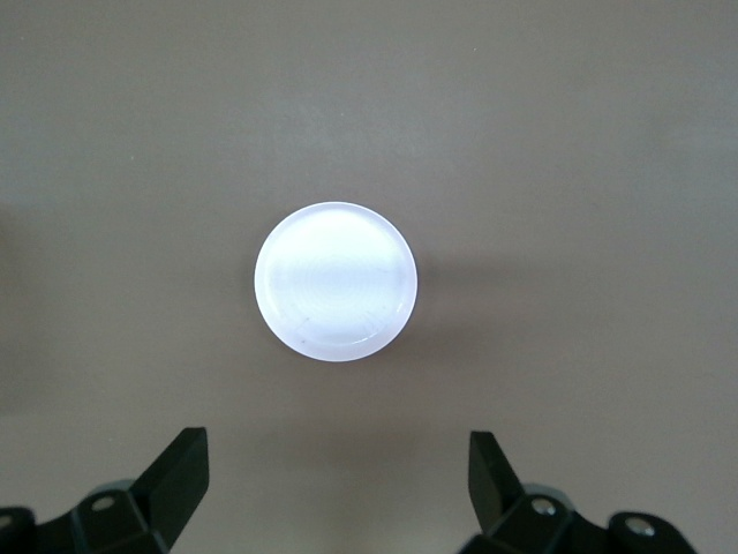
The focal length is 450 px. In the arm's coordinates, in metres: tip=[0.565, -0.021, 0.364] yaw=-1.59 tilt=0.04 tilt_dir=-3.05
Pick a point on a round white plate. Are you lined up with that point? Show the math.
Round white plate: at (334, 276)
Spot straight below the gripper: (358, 284)
Error right in the picture ≈ -0.027 m
Error up in the picture ≈ 0.009 m
Picture right, in the arm's axes = (cos(yaw), sin(yaw)) = (cos(-1.59), sin(-1.59)) = (-0.019, -1.000)
Picture up, in the arm's axes = (-sin(yaw), cos(yaw)) = (1.000, -0.019)
Move = error right × picture right + error up × picture up = -0.027 × (-0.019, -1.000) + 0.009 × (1.000, -0.019) = (0.010, 0.027) m
New position = tip + move = (0.565, -0.021) + (0.010, 0.027) = (0.575, 0.006) m
Distance to move = √(0.010² + 0.027²) = 0.029 m
Lined up (within 0.02 m)? 0.029 ≥ 0.02, so no
